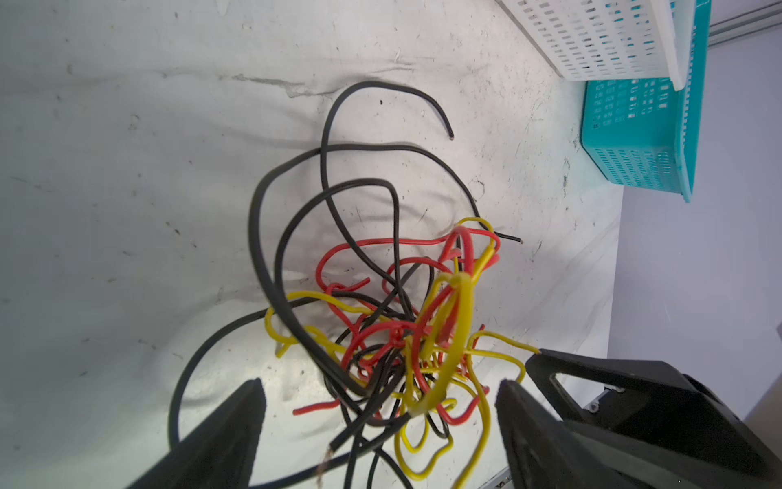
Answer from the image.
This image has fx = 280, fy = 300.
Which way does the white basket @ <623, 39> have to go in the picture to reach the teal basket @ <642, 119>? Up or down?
Down
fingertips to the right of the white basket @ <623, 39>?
No
